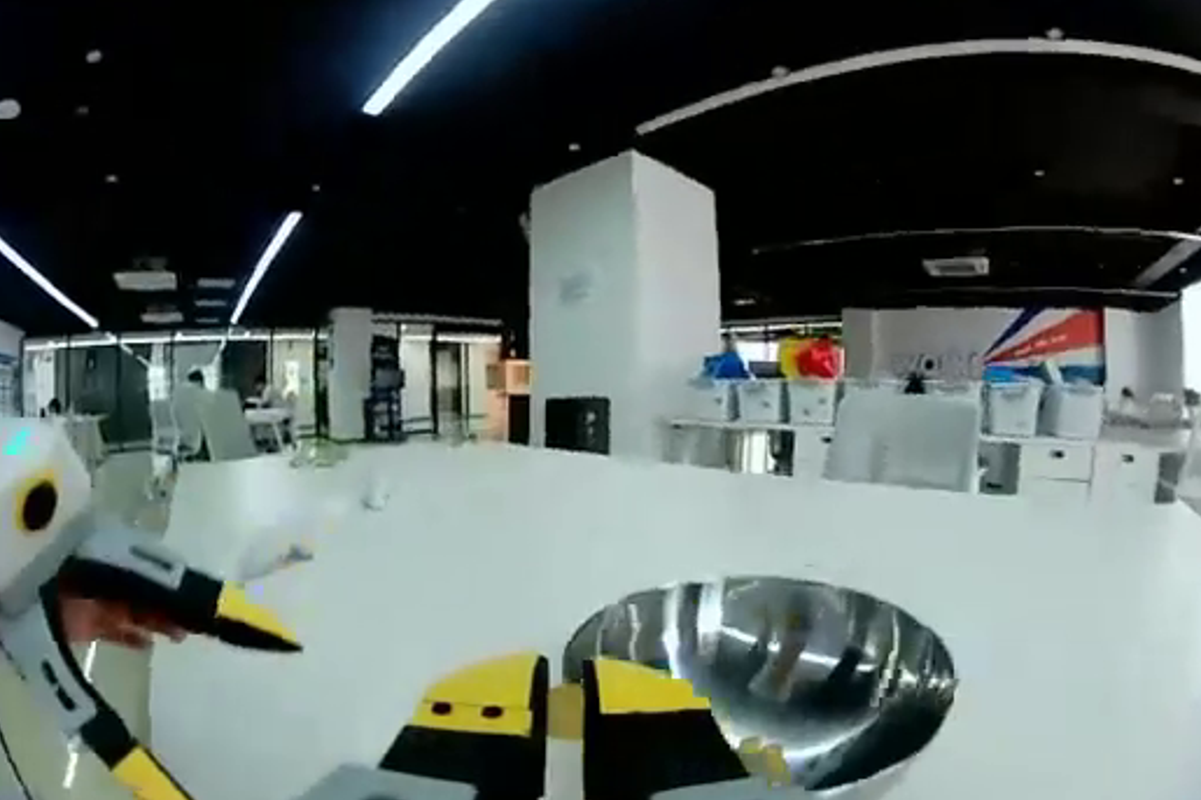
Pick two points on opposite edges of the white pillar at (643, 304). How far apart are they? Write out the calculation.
Actual size ≈ 141.3 cm
Edges: (530, 304), (719, 304)
Size in pixels = 719 − 530 = 189 px
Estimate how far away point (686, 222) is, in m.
3.306
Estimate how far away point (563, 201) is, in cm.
336.6
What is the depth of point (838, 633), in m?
0.235
